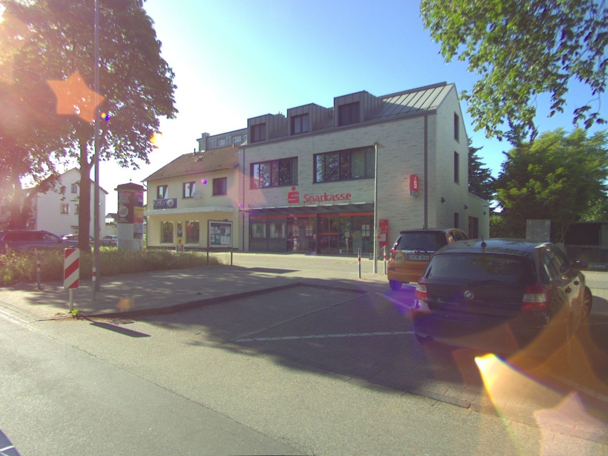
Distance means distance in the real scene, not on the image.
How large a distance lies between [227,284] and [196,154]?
88.1 ft

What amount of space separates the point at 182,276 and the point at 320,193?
39.8 ft

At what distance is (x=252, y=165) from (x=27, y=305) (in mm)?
19937

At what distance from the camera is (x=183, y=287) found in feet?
34.8

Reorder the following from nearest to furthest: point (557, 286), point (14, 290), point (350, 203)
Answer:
point (557, 286), point (14, 290), point (350, 203)

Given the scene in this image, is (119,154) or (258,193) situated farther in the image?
(258,193)

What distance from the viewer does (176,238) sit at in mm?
31226

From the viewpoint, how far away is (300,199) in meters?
24.3

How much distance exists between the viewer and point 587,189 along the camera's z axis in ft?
57.2

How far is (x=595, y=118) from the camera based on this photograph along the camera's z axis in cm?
714

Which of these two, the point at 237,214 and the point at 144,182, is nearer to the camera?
the point at 237,214

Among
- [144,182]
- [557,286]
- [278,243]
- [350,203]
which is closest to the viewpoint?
[557,286]

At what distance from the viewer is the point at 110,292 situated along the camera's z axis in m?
9.84

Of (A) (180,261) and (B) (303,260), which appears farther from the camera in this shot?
(B) (303,260)

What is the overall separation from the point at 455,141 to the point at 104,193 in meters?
48.7

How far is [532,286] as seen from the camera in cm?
419

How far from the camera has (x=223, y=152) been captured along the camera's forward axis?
3265 cm

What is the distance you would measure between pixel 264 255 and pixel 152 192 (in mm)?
14742

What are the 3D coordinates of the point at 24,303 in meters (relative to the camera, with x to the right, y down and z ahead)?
(-6.43, 1.70, 8.27)

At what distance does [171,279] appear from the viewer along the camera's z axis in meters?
12.6

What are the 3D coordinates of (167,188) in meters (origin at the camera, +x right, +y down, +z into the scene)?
(-12.09, -3.41, 32.57)

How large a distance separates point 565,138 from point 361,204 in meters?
15.6

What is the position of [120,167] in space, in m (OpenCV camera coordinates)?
(-8.74, -2.81, 17.46)
